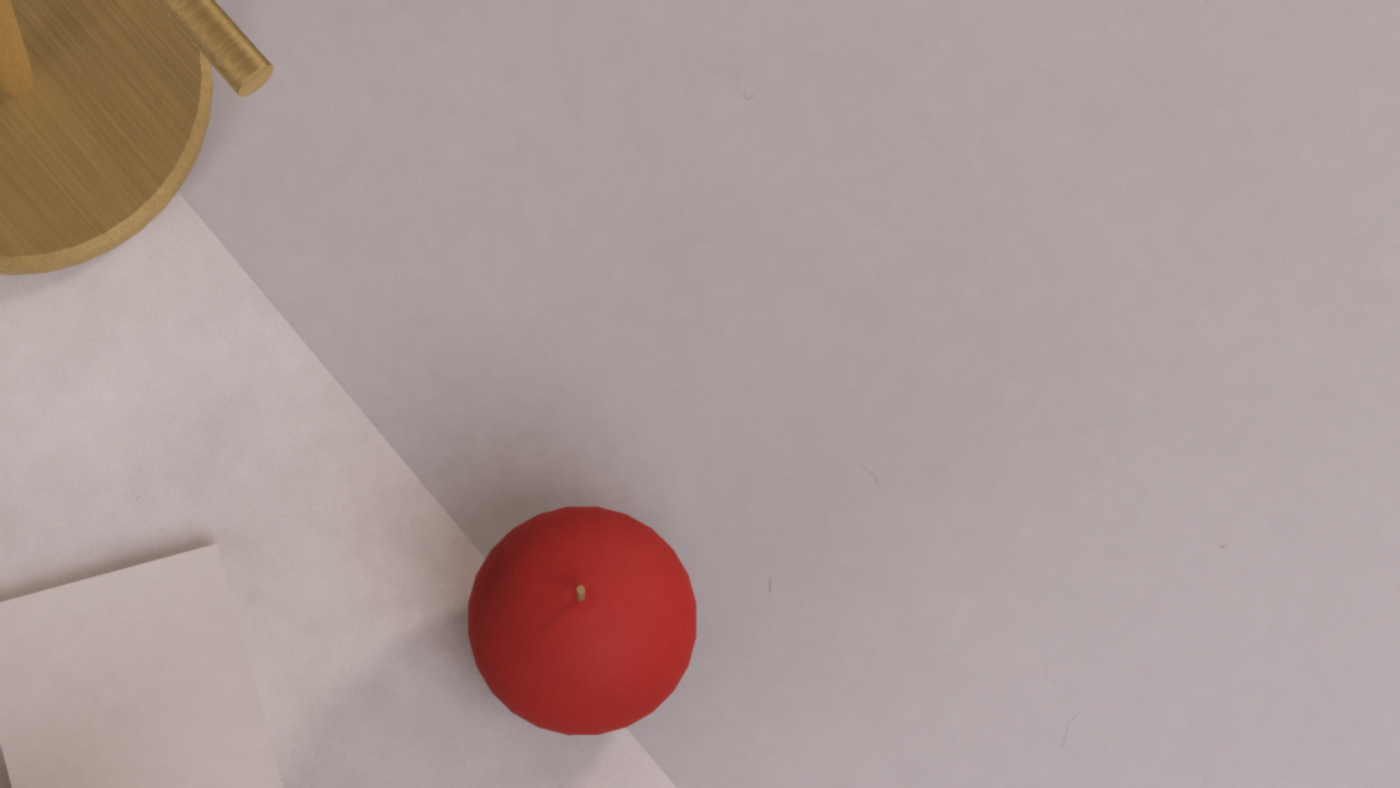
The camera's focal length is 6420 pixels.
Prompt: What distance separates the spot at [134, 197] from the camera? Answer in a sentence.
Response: The camera sees the spot at [134, 197] at a depth of 6.8 feet.

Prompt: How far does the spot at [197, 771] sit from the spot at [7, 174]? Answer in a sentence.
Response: Going straight from the spot at [7, 174] to the spot at [197, 771] covers 0.7 feet.

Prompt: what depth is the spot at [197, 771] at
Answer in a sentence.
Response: The camera depth at the spot at [197, 771] is 6.7 feet.

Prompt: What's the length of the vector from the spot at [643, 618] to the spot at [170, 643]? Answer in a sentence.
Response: From the spot at [643, 618] to the spot at [170, 643] it is 0.5 feet.

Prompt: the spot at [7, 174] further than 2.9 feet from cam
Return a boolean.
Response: true

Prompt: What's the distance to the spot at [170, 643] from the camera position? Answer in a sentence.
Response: The spot at [170, 643] is at a depth of 6.7 feet.

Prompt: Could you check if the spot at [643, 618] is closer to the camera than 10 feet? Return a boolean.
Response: true

